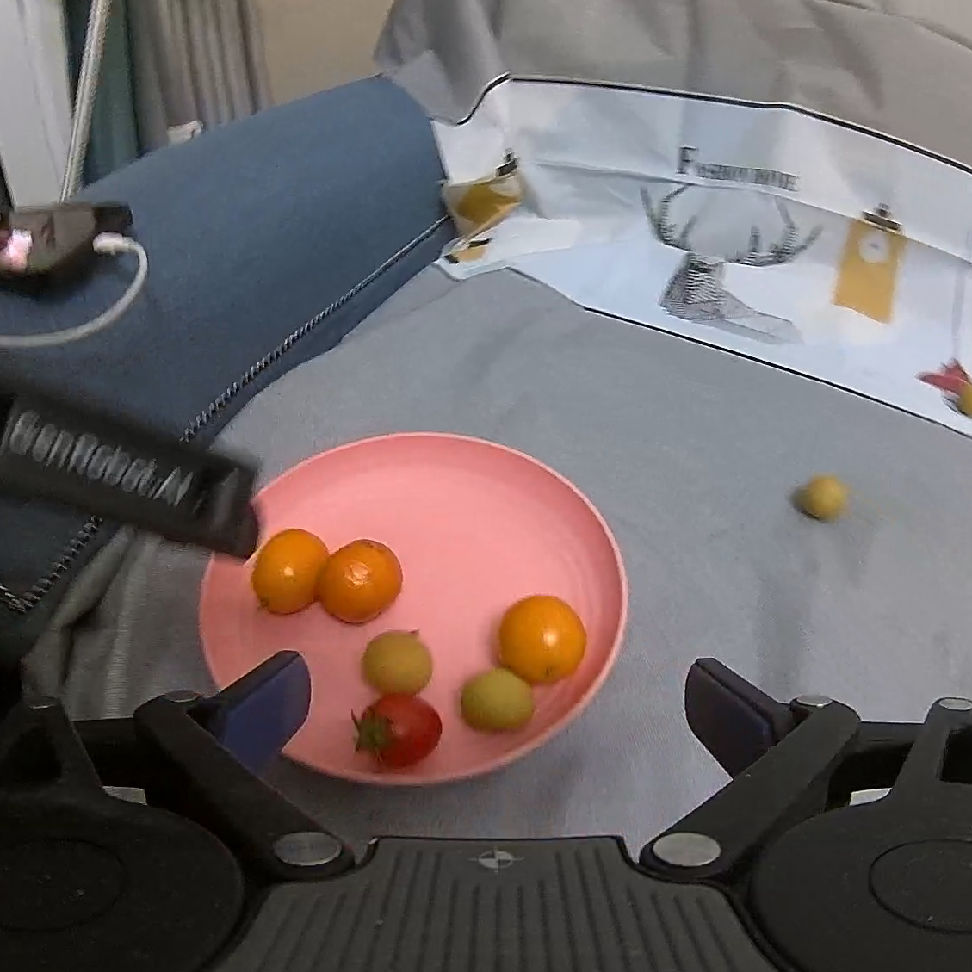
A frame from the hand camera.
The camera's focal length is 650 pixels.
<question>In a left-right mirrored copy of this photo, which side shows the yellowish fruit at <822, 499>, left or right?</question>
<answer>left</answer>
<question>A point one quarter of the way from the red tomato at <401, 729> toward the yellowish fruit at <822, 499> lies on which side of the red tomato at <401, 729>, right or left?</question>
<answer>right</answer>
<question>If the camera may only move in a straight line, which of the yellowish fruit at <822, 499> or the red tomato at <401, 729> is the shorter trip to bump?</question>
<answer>the red tomato</answer>
